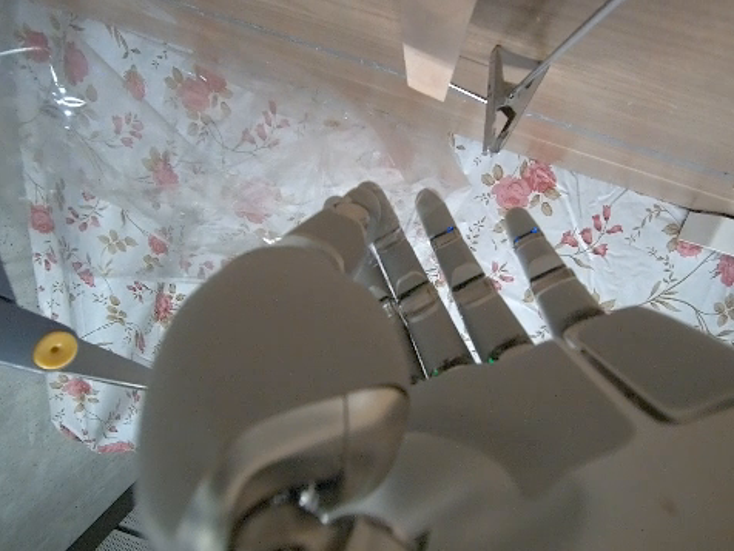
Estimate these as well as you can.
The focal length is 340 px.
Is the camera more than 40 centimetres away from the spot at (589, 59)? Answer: no
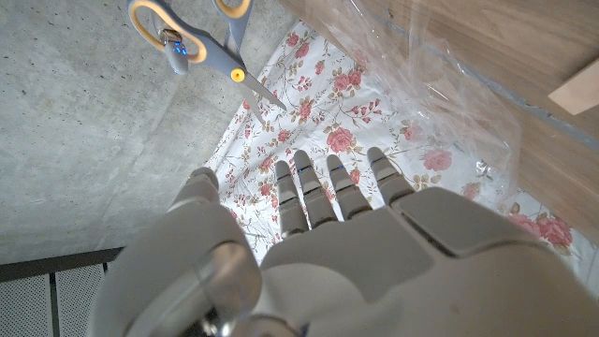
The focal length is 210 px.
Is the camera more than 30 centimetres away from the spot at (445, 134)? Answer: yes
